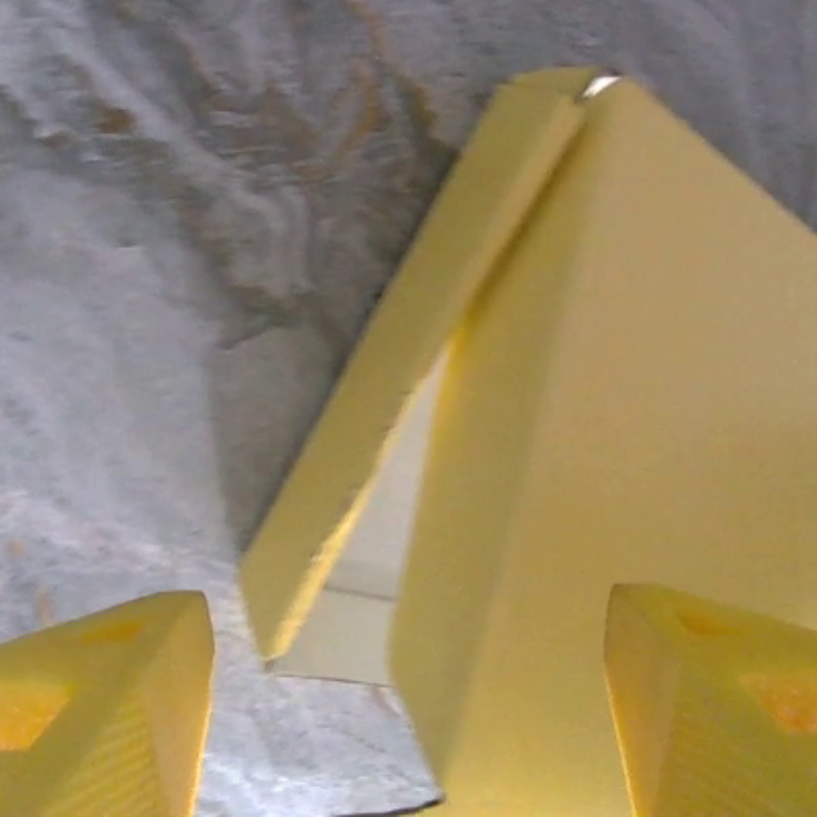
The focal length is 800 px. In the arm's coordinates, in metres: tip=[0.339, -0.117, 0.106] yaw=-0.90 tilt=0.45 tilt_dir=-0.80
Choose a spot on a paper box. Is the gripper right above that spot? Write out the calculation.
Paper box: pixel (619, 376)
Going straight down, the gripper lands at: (215, 340)
Gap right in the image ≈ 0.064 m
Gap up in the image ≈ 0.002 m
Image right, in the arm's axes = (cos(yaw), sin(yaw)) = (cos(-0.90), sin(-0.90)) = (0.622, -0.783)
Image up, in the arm's axes = (-sin(yaw), cos(yaw)) = (0.783, 0.622)
Move = gap right * image right + gap up * image up = 0.064 * (0.622, -0.783) + 0.002 * (0.783, 0.622) = (0.041, -0.049) m
Target = tip + move = (0.339, -0.117) + (0.041, -0.049) = (0.380, -0.166) m
Length of the move = sqrt(0.041^2 + (-0.049)^2) = 0.064 m
Lined up (within 0.02 m)? 0.064 >= 0.02, so no
